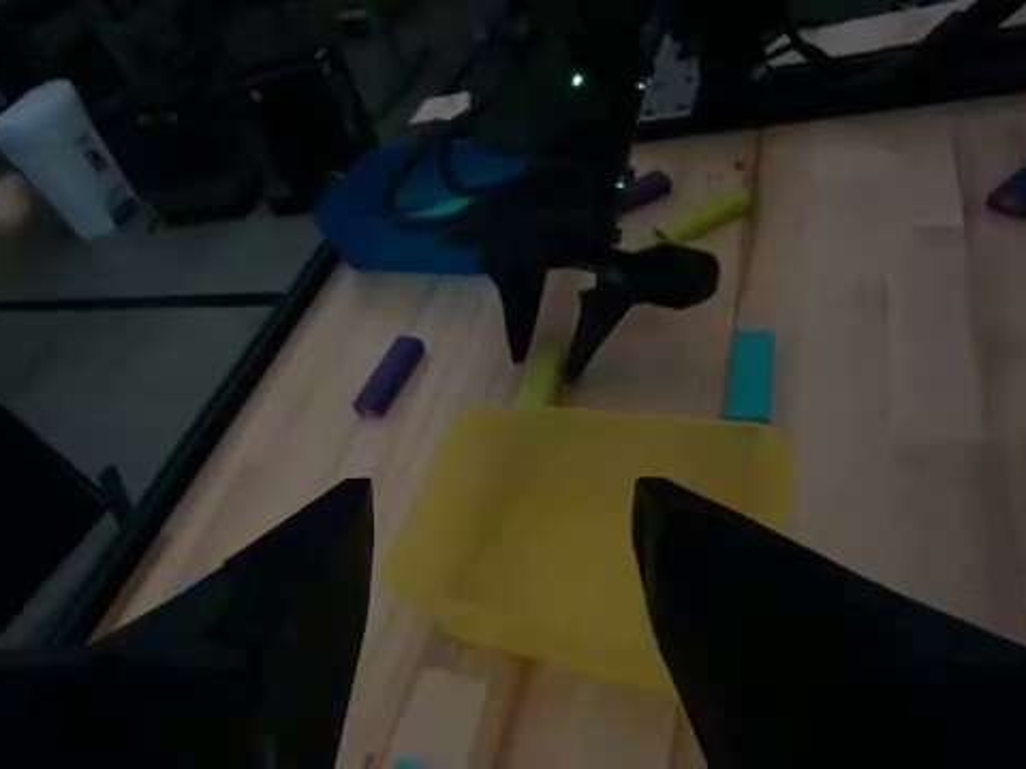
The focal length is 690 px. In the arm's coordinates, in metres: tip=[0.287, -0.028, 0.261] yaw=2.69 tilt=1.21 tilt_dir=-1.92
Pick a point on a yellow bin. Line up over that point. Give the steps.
Yellow bin: pixel (605, 532)
Going straight down, the gripper lands: below the image
Offset right in the image ≈ 0.016 m
Offset up in the image ≈ 0.174 m
Image right, in the arm's axes = (cos(yaw), sin(yaw)) = (cos(2.69), sin(2.69)) = (-0.900, 0.436)
Image up, in the arm's axes = (-sin(yaw), cos(yaw)) = (-0.436, -0.900)
Move = offset right * image right + offset up * image up = 0.016 * (-0.900, 0.436) + 0.174 * (-0.436, -0.900) = (-0.090, -0.150) m
New position = tip + move = (0.287, -0.028) + (-0.090, -0.150) = (0.197, -0.178) m
Length of the move = sqrt((-0.090)^2 + (-0.150)^2) = 0.175 m
Lined up to begin with (within 0.02 m)? 0.175 >= 0.02, so no
